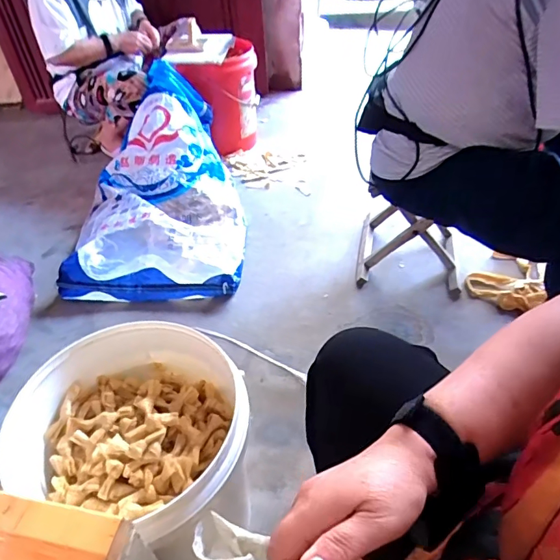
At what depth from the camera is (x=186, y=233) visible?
1.214m

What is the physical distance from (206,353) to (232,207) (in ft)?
2.747

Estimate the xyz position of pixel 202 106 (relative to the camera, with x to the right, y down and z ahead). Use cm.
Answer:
(-26.9, -60.1, 155.1)

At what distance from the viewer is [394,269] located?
1.244 metres

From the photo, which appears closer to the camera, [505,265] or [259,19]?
[505,265]

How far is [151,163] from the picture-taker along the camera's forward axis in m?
1.405

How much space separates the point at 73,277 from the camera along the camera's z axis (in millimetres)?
1163

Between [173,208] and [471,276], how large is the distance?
882 mm

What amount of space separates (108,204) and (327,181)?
69.0cm

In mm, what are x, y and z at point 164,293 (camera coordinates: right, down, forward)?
(-304, 37, 1182)

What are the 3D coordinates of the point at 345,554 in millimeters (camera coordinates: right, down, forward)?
(39, 160, 262)

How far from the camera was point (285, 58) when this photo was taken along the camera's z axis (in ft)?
7.101

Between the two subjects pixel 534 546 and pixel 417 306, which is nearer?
pixel 534 546

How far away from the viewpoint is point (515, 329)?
0.367m

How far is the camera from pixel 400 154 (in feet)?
2.848

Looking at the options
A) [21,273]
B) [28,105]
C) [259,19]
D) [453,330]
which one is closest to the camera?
[453,330]

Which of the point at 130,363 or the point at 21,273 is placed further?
the point at 21,273

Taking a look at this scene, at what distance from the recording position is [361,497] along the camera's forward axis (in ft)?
0.916

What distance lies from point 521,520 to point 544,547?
0.066 feet

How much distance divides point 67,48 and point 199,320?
3.542ft

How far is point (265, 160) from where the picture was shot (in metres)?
1.733

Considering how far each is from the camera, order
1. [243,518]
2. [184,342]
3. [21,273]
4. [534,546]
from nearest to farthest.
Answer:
[534,546]
[184,342]
[243,518]
[21,273]

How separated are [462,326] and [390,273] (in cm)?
23.9
